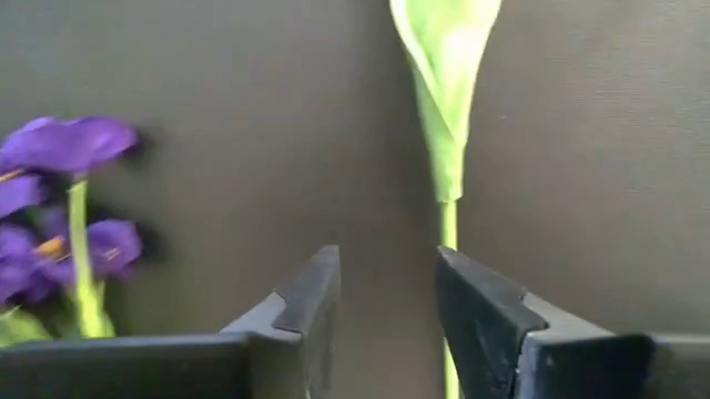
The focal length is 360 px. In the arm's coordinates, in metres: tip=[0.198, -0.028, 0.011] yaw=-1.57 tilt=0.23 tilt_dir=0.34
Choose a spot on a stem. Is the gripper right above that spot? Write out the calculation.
Stem: at (447, 206)
Where the gripper would land: (395, 240)
Error right in the image ≈ 0.018 m
Error up in the image ≈ 0.013 m
Image right, in the arm's axes = (cos(yaw), sin(yaw)) = (cos(-1.57), sin(-1.57)) = (0.001, -1.000)
Image up, in the arm's axes = (-sin(yaw), cos(yaw)) = (1.000, 0.001)
Move = error right · image right + error up · image up = 0.018 · (0.001, -1.000) + 0.013 · (1.000, 0.001) = (0.013, -0.018) m
Target = tip + move = (0.198, -0.028) + (0.013, -0.018) = (0.211, -0.046) m
Length of the move = √(0.013² + (-0.018)²) = 0.022 m
Lined up (within 0.02 m)? 0.022 ≥ 0.02, so no
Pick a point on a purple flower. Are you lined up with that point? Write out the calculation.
Purple flower: at (60, 145)
Where the gripper would land: (395, 240)
Error right in the image ≈ -0.108 m
Error up in the image ≈ 0.034 m
Image right, in the arm's axes = (cos(yaw), sin(yaw)) = (cos(-1.57), sin(-1.57)) = (0.001, -1.000)
Image up, in the arm's axes = (-sin(yaw), cos(yaw)) = (1.000, 0.001)
Move = error right · image right + error up · image up = -0.108 · (0.001, -1.000) + 0.034 · (1.000, 0.001) = (0.034, 0.108) m
Target = tip + move = (0.198, -0.028) + (0.034, 0.108) = (0.232, 0.080) m
Length of the move = √(0.034² + 0.108²) = 0.113 m
Lined up (within 0.02 m)? 0.113 ≥ 0.02, so no
